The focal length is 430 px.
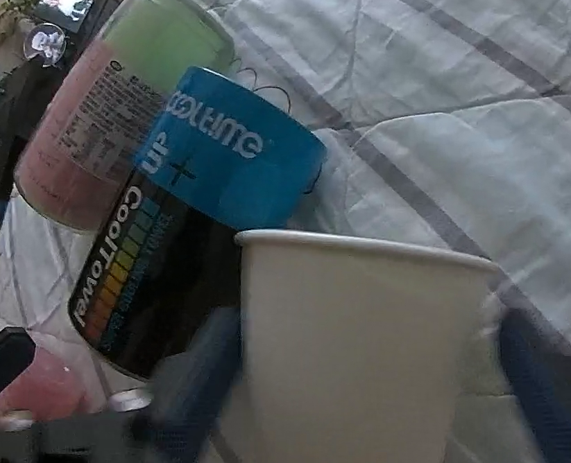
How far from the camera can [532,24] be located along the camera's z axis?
13.9 cm

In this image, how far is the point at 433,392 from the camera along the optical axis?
9.0 cm

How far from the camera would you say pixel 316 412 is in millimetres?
90

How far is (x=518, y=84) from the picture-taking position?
0.452ft

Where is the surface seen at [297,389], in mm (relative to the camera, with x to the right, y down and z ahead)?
(2, 36, 92)

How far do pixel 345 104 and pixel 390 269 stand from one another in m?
0.110

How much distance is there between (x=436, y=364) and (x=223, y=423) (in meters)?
0.111

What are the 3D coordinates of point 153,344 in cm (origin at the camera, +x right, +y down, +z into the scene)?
(-4.7, 3.9, 14.0)

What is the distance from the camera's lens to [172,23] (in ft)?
0.607

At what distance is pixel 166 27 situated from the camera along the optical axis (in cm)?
18.5

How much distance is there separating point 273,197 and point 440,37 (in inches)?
3.95

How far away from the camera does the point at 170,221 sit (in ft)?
0.443

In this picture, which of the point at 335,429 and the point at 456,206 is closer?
the point at 335,429

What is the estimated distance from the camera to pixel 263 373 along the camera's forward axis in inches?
3.86

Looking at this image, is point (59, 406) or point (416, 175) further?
point (59, 406)

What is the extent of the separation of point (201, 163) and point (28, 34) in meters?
1.971

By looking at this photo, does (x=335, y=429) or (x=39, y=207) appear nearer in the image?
(x=335, y=429)
